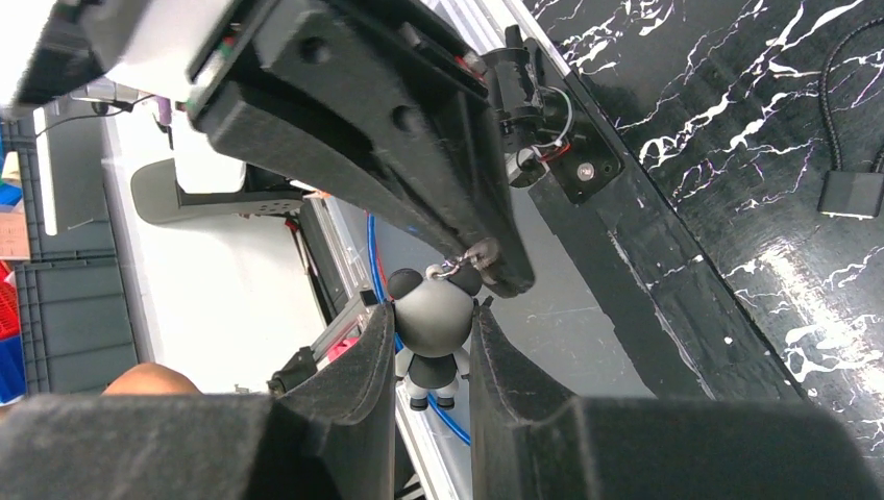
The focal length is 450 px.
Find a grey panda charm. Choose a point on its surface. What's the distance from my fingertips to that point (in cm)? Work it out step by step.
Where the fingertips would meet: at (436, 312), depth: about 14.9 cm
Grey panda charm: at (434, 302), depth: about 13.3 cm
Forward = object depth - fingertip depth = 13.3 - 14.9 = -1.6 cm
Right of the fingertips: about -0.1 cm
Down from the fingertips: about -0.5 cm
Straight-line distance = sqrt(forward^2 + right^2 + down^2) = sqrt((-1.6)^2 + (-0.1)^2 + (-0.5)^2) = 1.7 cm
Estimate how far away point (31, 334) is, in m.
1.691
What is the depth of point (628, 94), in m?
0.450
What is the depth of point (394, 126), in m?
0.139
